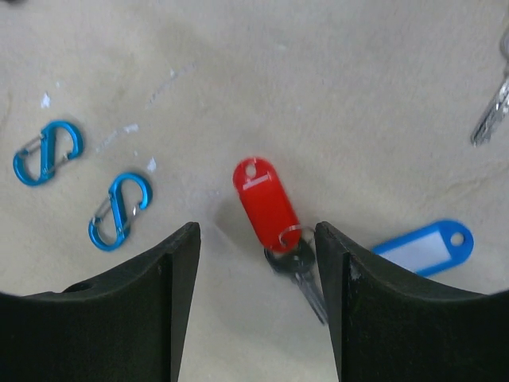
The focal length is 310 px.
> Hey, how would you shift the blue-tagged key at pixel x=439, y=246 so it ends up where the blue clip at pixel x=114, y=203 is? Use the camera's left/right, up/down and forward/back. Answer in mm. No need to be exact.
161 millimeters left, then 19 millimeters up, then 30 millimeters forward
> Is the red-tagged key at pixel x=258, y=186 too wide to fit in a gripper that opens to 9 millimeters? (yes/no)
yes
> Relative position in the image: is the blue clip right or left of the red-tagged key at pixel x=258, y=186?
left
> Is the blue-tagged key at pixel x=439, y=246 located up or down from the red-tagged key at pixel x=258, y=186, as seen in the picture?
down
